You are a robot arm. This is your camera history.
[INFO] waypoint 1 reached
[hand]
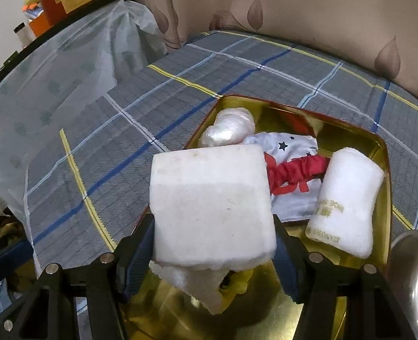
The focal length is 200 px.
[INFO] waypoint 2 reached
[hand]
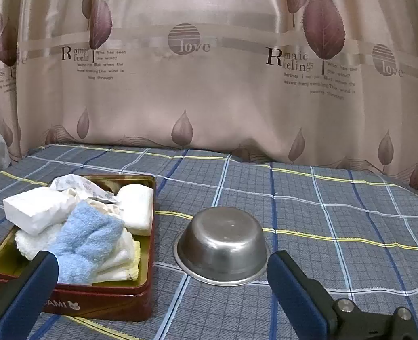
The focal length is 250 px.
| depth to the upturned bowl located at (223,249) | 26.6 cm |
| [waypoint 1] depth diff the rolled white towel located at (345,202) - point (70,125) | -17.9 cm |
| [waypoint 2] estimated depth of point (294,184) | 50.0 cm |
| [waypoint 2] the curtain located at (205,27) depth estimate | 49.8 cm |
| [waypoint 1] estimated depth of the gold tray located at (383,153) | 13.2 cm |
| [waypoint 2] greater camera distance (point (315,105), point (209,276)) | point (315,105) |
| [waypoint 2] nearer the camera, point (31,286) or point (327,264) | point (31,286) |
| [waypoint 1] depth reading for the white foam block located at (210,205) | 10.5 cm |
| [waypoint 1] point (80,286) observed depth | 6.0 cm |
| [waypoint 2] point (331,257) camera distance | 30.6 cm |
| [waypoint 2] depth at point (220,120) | 57.1 cm |
